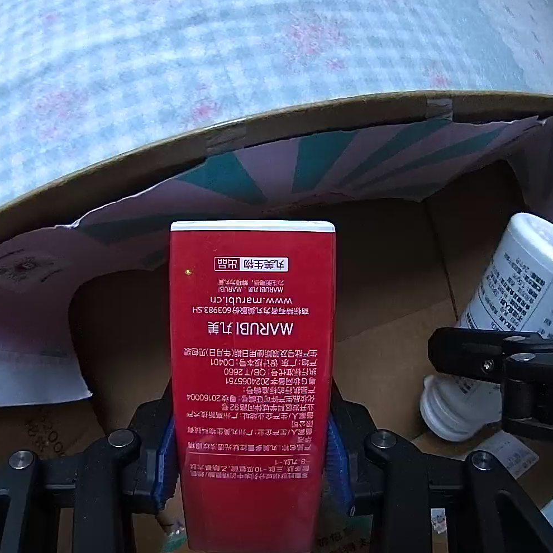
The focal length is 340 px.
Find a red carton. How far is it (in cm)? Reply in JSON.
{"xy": [251, 287], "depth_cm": 7.9}
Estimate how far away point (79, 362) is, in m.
0.15
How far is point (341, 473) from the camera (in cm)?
7.0
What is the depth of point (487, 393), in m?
0.13
